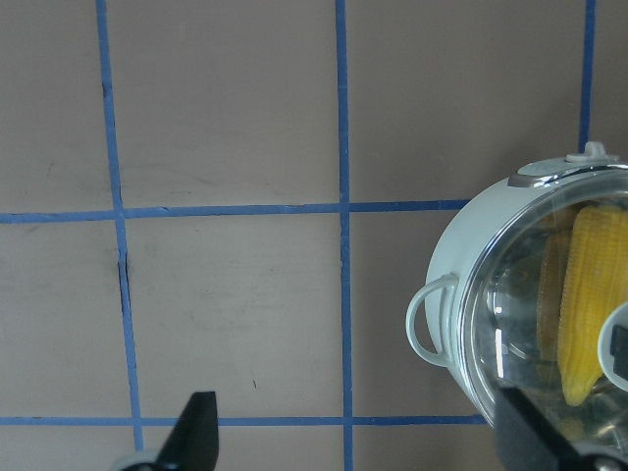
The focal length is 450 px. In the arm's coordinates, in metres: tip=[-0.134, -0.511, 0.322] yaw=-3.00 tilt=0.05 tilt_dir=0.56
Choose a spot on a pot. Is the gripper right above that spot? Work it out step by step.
Pot: pixel (485, 247)
Spot straight below the gripper: (343, 252)
Gap right in the image ~ 0.106 m
Gap up in the image ~ 0.025 m
Image right, in the arm's axes = (cos(yaw), sin(yaw)) = (cos(-3.00), sin(-3.00)) = (-0.990, -0.141)
Image up, in the arm's axes = (-sin(yaw), cos(yaw)) = (0.141, -0.990)
Move = gap right * image right + gap up * image up = 0.106 * (-0.990, -0.141) + 0.025 * (0.141, -0.990) = (-0.101, -0.040) m
Target = tip + move = (-0.134, -0.511) + (-0.101, -0.040) = (-0.235, -0.551) m
Distance to move = sqrt((-0.101)**2 + (-0.040)**2) = 0.109 m
Lined up (within 0.02 m)? 0.109 >= 0.02, so no
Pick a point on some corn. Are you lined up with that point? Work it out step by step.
Corn: pixel (596, 277)
Spot straight below the gripper: (343, 252)
Gap right in the image ~ 0.212 m
Gap up in the image ~ -0.007 m
Image right, in the arm's axes = (cos(yaw), sin(yaw)) = (cos(-3.00), sin(-3.00)) = (-0.990, -0.141)
Image up, in the arm's axes = (-sin(yaw), cos(yaw)) = (0.141, -0.990)
Move = gap right * image right + gap up * image up = 0.212 * (-0.990, -0.141) + (-0.007) * (0.141, -0.990) = (-0.211, -0.023) m
Target = tip + move = (-0.134, -0.511) + (-0.211, -0.023) = (-0.345, -0.534) m
Distance to move = sqrt((-0.211)**2 + (-0.023)**2) = 0.212 m
Lined up (within 0.02 m)? 0.212 >= 0.02, so no
